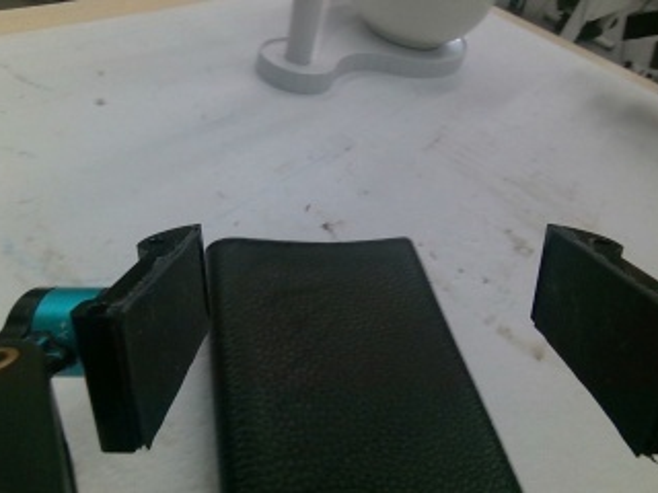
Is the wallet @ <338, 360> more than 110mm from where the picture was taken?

yes

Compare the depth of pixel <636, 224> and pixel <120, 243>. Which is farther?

pixel <636, 224>

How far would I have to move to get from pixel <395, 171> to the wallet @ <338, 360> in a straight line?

~156mm

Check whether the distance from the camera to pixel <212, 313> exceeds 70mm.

yes

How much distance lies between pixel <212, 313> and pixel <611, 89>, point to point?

~529mm

